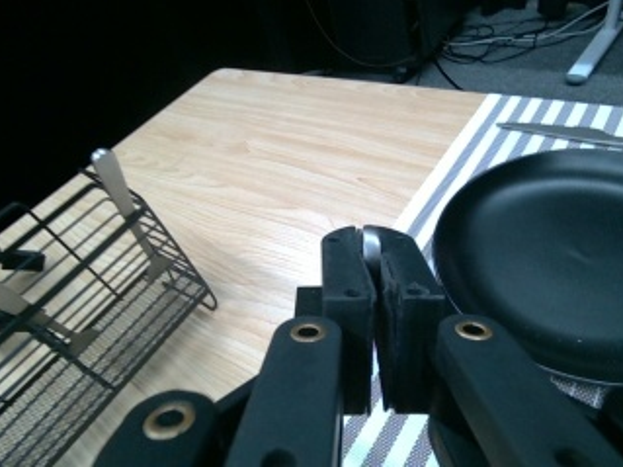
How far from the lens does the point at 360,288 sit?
0.261ft

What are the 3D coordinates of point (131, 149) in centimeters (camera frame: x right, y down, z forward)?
(-26.9, -12.6, 64.6)

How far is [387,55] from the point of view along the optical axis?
66.86 inches

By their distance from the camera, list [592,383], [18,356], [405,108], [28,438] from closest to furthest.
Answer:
1. [592,383]
2. [28,438]
3. [18,356]
4. [405,108]

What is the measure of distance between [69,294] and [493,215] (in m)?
0.435

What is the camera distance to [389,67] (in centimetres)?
173.3

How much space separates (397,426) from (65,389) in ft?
0.933

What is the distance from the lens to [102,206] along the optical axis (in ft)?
1.847

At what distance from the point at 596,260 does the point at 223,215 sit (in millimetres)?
354

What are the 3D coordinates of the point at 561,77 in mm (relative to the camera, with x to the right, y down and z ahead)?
(918, -575, 1510)

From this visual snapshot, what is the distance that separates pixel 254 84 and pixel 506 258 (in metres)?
0.505

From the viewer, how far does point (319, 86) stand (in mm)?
616

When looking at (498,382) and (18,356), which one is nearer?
(498,382)

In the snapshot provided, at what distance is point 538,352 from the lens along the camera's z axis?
0.260 metres

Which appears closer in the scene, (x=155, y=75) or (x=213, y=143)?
(x=213, y=143)

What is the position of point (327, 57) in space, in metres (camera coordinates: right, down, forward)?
(0.067, -0.737, 1.771)

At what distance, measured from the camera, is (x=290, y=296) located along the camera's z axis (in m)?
0.373

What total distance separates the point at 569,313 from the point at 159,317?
337 millimetres

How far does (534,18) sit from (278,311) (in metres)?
2.046

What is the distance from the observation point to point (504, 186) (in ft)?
1.187

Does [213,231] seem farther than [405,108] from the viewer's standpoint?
No

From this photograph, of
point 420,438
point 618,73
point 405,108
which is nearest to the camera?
point 420,438

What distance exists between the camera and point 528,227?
0.336 m
